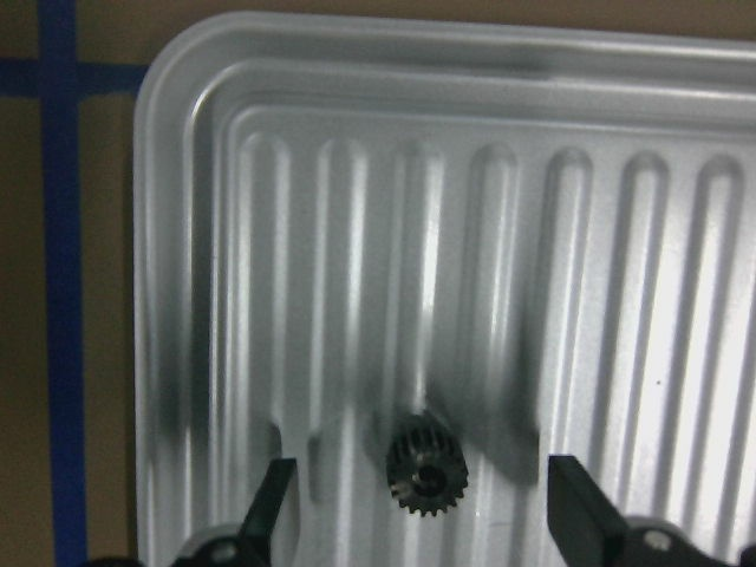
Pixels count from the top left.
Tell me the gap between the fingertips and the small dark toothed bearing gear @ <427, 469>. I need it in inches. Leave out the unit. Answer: 0.5
